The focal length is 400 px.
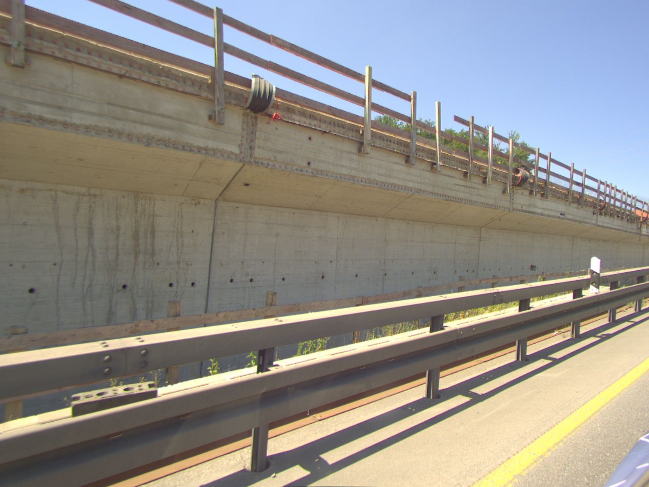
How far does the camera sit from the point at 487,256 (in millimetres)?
14415

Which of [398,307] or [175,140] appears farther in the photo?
[398,307]

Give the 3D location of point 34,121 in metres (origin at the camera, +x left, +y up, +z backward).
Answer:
(3.49, 1.42, -4.89)

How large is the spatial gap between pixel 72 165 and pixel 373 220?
673 cm

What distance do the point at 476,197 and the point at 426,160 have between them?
263cm

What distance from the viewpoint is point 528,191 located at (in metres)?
14.1

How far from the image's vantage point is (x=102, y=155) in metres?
5.67

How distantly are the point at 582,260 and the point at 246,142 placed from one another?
21430 mm

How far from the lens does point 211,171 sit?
6757mm

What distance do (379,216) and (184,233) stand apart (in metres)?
5.17

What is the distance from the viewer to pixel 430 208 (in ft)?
36.6

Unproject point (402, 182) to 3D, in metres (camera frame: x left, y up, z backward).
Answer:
(-1.85, 1.39, -9.47)

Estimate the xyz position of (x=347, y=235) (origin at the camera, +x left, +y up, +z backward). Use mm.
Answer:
(-560, 182, -9801)

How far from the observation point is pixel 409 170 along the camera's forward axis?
31.6 feet

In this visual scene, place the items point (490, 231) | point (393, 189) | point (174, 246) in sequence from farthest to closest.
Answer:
point (490, 231), point (393, 189), point (174, 246)

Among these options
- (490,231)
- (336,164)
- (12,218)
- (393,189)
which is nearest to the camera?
(12,218)

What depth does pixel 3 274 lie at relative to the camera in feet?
18.4

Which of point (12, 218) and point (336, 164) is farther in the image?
point (336, 164)

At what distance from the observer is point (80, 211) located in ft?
20.1

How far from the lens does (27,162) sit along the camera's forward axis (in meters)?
5.39

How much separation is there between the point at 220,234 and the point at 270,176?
1.43 m

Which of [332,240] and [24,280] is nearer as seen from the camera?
[24,280]

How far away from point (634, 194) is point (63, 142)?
29.7 m
